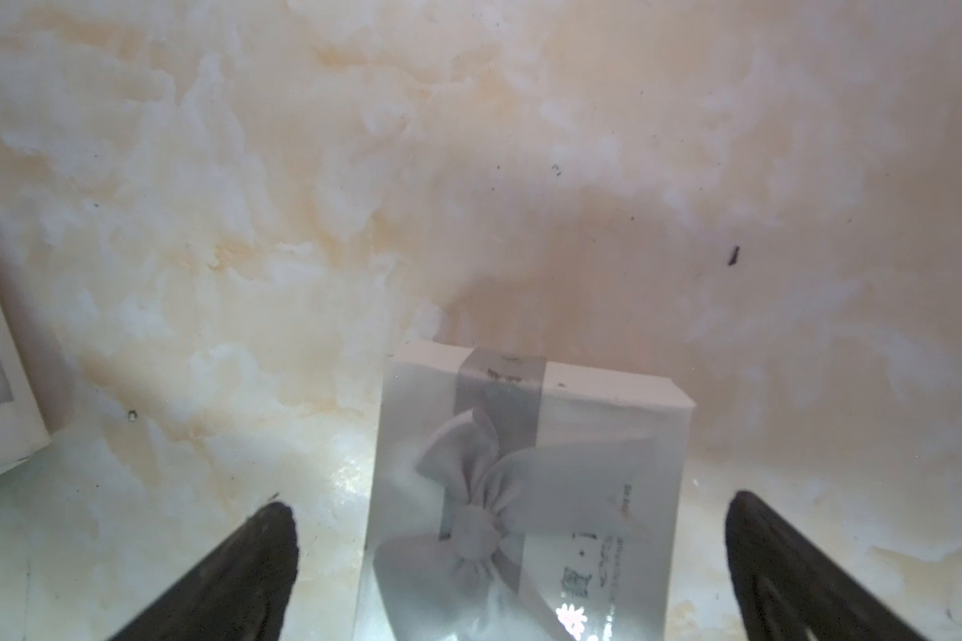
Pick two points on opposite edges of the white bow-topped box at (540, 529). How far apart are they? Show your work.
Physical size ~ 6.9 cm
Opposite edges: (370, 508), (673, 546)
Size in the image = sqrt((673 - 370)**2 + (546 - 508)**2) = 305 px
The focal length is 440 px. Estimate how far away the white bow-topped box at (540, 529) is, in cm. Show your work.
Distance = focal length * physical size / size in the image = 440 * 6.9 / 305 = 10.0 cm
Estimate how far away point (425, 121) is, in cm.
14.8
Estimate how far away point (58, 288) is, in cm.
16.0
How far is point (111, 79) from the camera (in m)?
0.160
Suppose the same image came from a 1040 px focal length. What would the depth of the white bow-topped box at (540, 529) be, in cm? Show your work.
Distance = focal length * physical size / size in the image = 1040 * 6.9 / 305 = 23.5 cm
